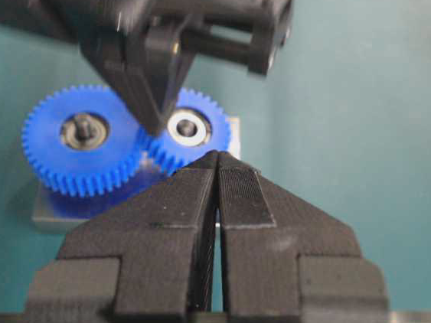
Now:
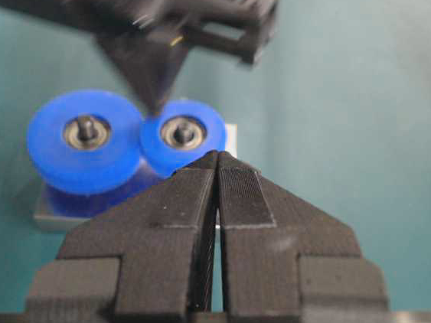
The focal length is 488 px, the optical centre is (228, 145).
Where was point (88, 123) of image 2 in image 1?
[85, 122]
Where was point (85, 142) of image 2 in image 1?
[83, 142]
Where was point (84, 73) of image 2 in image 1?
[81, 68]
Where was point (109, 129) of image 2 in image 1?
[107, 128]
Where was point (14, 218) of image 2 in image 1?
[13, 221]
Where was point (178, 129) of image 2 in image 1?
[181, 123]
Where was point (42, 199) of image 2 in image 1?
[40, 200]
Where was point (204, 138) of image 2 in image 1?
[206, 133]
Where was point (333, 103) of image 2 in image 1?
[340, 93]
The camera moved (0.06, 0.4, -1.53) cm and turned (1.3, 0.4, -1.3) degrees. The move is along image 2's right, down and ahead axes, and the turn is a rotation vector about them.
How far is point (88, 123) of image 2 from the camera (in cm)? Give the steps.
Match in image 1: (85, 122)
Lens distortion: small
Corrected for the turn = (85, 122) rotated by (-1.3, -0.4, 1.3) degrees = (82, 130)
Disparity in y = 130 - 123 = 7 px, too small to triangulate
Depth ~ 33.7 cm
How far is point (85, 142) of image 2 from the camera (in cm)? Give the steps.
Match in image 1: (83, 142)
Lens distortion: small
Corrected for the turn = (83, 142) rotated by (-1.3, -0.4, 1.3) degrees = (79, 150)
Disparity in y = 150 - 142 = 8 px, too small to triangulate
Depth ~ 34.4 cm
